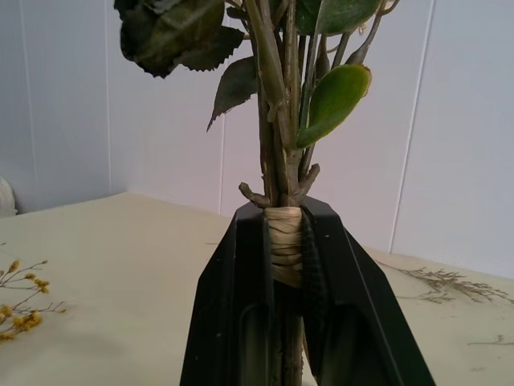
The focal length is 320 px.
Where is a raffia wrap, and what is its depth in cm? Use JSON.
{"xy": [284, 240], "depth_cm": 8.1}
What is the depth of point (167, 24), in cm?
6.8
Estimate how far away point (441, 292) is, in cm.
47.8
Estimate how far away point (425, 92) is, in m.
0.56
